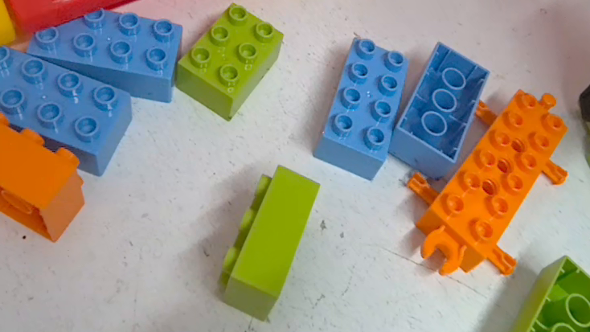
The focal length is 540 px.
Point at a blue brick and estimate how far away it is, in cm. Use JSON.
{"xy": [114, 47], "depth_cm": 24.6}
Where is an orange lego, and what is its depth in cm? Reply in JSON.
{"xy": [468, 217], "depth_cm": 24.4}
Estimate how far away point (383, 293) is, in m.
0.237
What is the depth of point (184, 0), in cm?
29.9
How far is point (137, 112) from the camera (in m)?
0.257
